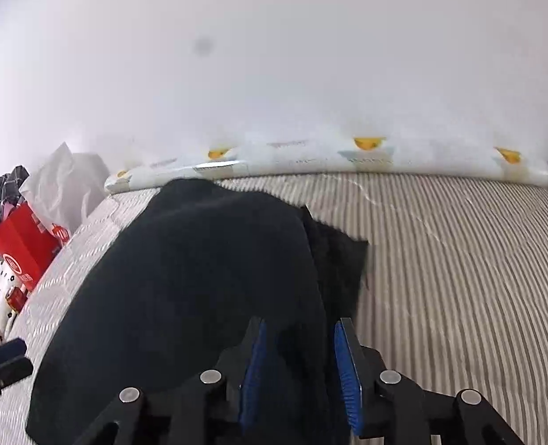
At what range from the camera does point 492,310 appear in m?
0.18

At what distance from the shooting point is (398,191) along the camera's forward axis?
341 millimetres

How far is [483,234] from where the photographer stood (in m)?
0.25

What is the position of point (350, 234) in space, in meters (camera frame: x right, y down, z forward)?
(0.082, 0.012, 0.288)

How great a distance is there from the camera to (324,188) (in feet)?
1.22

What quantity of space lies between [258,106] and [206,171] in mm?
138

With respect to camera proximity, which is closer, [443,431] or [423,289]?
[443,431]

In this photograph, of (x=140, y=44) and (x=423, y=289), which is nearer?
(x=423, y=289)

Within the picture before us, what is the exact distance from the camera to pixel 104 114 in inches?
20.12

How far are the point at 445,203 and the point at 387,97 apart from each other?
18.6 cm

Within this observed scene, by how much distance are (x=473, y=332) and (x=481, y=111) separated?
359 mm

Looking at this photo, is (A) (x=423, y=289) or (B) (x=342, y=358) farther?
(A) (x=423, y=289)

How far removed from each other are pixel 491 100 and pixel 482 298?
1.111ft

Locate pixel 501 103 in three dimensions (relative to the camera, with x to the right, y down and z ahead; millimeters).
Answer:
(360, -212, 302)

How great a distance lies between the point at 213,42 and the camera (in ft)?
1.27

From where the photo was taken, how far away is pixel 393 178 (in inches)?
14.47

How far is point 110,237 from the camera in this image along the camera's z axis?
0.35 metres
